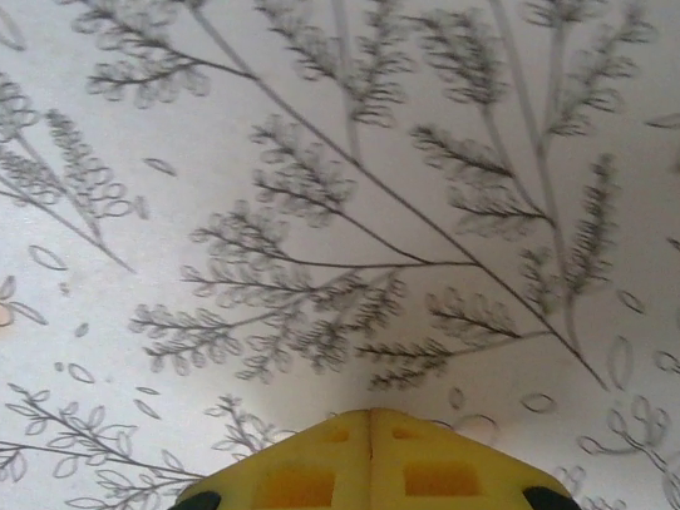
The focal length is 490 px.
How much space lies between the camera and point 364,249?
85 millimetres

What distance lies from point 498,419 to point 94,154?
88 millimetres

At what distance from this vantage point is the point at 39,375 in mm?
97

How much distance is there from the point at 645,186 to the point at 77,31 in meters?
0.094

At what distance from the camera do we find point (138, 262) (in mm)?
87

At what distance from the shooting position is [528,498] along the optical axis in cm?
6.0

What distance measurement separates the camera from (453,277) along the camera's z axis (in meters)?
0.086

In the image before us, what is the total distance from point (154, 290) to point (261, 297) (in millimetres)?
19

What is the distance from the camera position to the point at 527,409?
96 mm

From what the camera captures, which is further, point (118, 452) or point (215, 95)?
point (118, 452)

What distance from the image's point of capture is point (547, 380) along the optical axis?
0.093m

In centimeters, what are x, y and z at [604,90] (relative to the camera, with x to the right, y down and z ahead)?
(4.2, -2.6, 7.4)

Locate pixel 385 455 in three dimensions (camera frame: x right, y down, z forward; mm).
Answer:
(7, 30, 72)

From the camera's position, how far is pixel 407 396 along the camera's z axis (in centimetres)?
9.6

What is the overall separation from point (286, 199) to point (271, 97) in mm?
17

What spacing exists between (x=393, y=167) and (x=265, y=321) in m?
0.036

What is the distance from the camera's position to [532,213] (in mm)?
82

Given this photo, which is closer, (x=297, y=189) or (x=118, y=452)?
(x=297, y=189)

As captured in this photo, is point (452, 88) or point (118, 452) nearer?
point (452, 88)

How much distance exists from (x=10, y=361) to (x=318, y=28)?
83mm

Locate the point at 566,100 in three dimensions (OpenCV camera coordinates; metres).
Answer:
(0.036, -0.024, 0.075)
